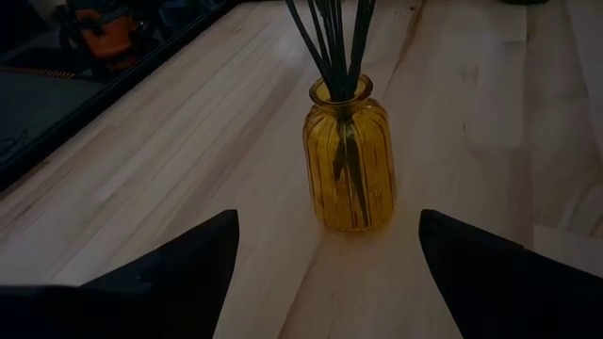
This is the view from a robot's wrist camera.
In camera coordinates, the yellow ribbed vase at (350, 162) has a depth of 8 inches.
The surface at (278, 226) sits 10 inches from the camera.
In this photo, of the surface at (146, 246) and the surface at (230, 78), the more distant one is the surface at (230, 78).
